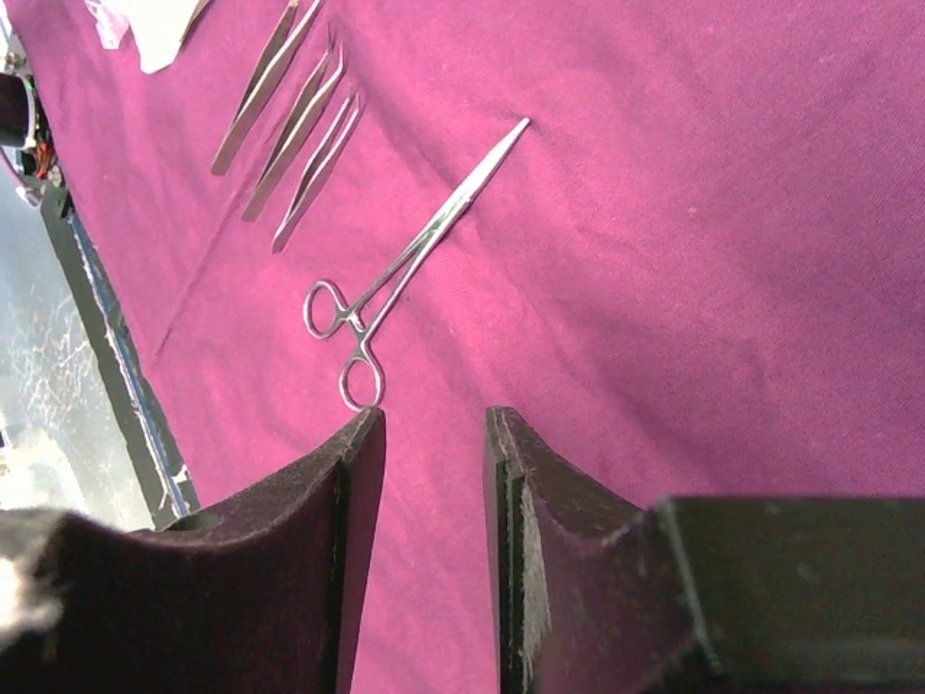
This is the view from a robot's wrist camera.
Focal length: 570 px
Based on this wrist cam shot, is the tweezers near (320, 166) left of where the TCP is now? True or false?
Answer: True
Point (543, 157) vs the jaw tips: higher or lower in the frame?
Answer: Point (543, 157) is higher in the frame.
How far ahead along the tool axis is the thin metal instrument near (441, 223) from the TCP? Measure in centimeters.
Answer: The thin metal instrument near (441, 223): 11.0 cm.
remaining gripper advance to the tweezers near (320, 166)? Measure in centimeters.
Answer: Close to 17.0 cm.
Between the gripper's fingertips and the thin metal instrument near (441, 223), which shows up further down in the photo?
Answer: The gripper's fingertips are further down in the photo.
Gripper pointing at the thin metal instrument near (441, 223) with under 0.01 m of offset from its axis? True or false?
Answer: False
